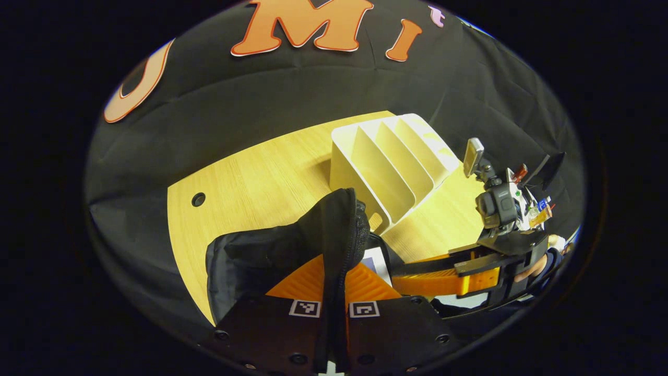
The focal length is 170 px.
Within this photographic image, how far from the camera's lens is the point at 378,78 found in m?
0.517

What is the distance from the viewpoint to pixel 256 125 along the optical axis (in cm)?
45.0

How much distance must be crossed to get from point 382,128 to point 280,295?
0.446 metres

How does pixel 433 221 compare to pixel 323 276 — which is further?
pixel 433 221

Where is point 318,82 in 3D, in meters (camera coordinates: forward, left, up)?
(0.426, 0.047, 0.395)

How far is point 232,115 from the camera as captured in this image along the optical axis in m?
0.362

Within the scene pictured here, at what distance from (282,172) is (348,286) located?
1.431ft

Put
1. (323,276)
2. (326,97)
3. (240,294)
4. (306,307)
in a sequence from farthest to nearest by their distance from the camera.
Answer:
(326,97) > (240,294) > (323,276) > (306,307)

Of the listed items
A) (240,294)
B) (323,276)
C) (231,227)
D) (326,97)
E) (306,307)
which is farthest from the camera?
(326,97)

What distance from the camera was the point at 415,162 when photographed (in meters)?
0.365

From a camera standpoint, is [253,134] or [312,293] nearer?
[312,293]

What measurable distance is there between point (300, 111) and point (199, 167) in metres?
0.416

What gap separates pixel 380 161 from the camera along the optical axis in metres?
0.359

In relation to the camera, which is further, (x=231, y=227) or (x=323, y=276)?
(x=231, y=227)

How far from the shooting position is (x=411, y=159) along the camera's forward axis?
1.215 ft

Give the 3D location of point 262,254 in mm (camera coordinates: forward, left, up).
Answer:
(286, 138, -141)

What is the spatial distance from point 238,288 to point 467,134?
4.348ft

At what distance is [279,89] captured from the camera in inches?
14.99

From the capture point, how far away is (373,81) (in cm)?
53.0

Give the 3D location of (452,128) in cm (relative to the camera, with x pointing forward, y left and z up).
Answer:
(76.4, -73.3, 43.6)

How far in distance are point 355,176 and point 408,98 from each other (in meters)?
0.698

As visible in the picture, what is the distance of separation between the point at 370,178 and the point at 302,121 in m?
0.353

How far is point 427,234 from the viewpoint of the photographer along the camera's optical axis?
408 millimetres
